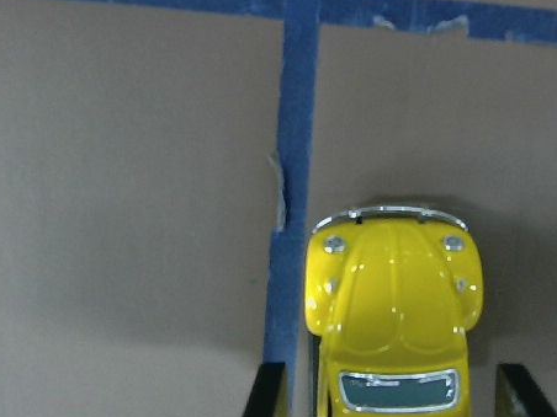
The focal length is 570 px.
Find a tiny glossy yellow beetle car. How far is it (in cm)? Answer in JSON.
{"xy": [393, 279], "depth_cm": 14.6}
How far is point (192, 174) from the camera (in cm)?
16.5
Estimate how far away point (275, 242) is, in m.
0.169
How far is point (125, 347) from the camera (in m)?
0.172
